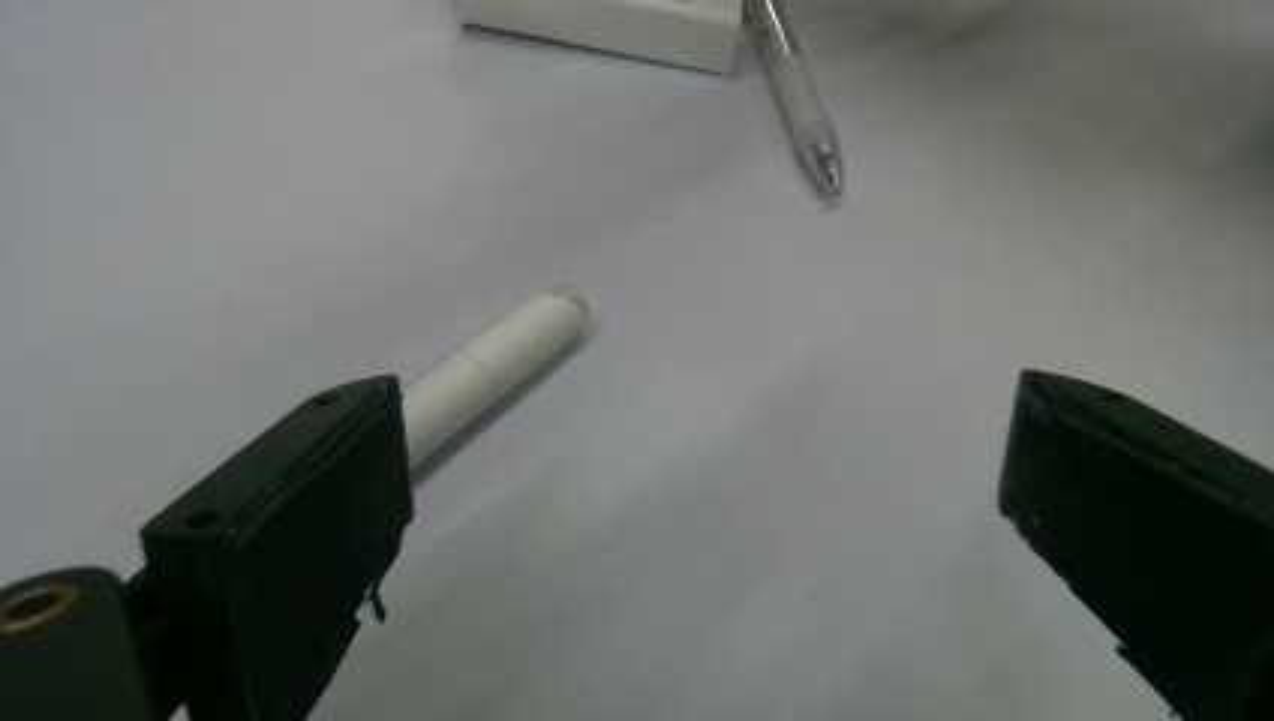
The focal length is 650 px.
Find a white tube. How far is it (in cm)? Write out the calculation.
Location: (497, 362)
Edge pixels: (467, 345), (506, 395)
Size in the image = sqrt((506 - 467)^2 + (395 - 345)^2) = 63 px
Physical size ≈ 1.3 cm
Depth = focal length * physical size / size in the image = 650 * 1.3 / 63 = 13.4 cm
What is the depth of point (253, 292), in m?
0.15
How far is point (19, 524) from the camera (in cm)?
11.7
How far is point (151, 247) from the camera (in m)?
0.15
